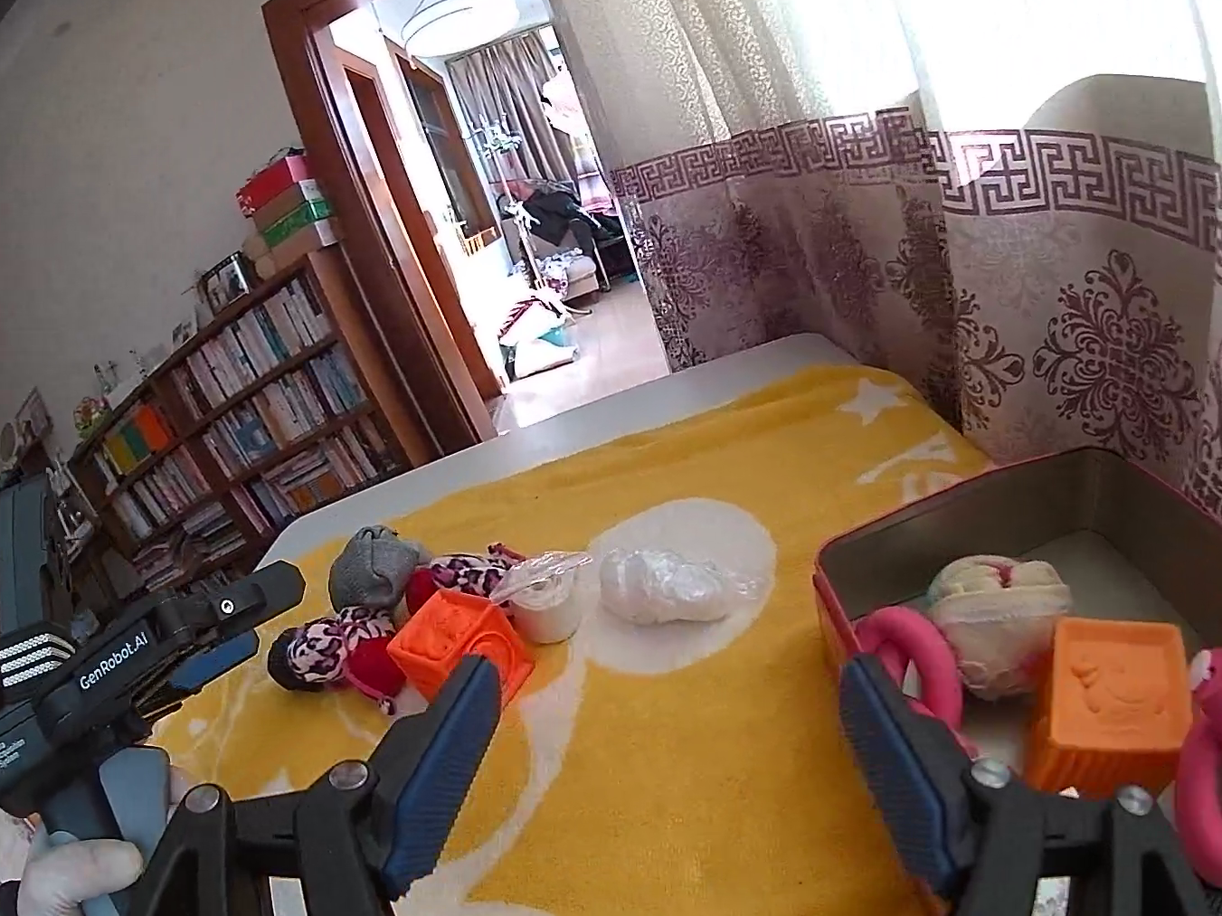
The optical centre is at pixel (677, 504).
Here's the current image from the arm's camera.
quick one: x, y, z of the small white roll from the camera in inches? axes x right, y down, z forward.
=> (-2.6, 2.0, 11.6)
